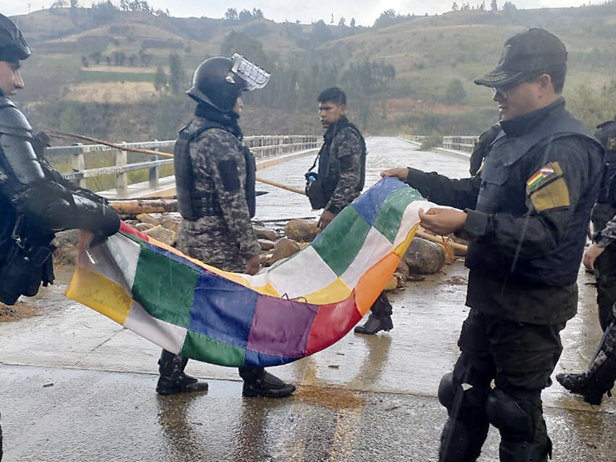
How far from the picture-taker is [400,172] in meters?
3.22

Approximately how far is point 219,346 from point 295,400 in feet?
3.30

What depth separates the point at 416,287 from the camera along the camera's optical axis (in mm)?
6880

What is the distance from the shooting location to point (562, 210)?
2.29 m

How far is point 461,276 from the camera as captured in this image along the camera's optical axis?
741 cm

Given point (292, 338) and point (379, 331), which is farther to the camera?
point (379, 331)

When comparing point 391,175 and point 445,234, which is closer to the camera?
point 445,234

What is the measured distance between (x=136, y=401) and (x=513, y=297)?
99.2 inches

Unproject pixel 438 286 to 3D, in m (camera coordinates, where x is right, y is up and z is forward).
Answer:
(1.57, -0.66, 6.96)

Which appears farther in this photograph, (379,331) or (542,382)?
(379,331)

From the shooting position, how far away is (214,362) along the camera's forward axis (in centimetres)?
308

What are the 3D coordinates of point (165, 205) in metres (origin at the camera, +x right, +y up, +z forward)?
(-1.98, 0.36, 7.81)

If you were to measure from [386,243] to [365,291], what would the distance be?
304 mm

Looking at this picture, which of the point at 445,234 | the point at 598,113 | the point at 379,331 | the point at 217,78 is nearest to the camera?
the point at 445,234

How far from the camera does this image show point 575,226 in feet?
8.17

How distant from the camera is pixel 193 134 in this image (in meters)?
3.85

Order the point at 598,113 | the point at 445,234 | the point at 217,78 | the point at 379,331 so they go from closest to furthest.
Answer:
the point at 445,234 → the point at 217,78 → the point at 379,331 → the point at 598,113

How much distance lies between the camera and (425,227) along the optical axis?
249 cm

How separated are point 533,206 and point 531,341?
0.66 m

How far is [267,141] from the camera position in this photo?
2784 centimetres

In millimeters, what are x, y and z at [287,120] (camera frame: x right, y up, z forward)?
(-2354, 12671, 65656)

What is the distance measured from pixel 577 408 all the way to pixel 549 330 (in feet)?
5.06

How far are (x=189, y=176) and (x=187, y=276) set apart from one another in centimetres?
103
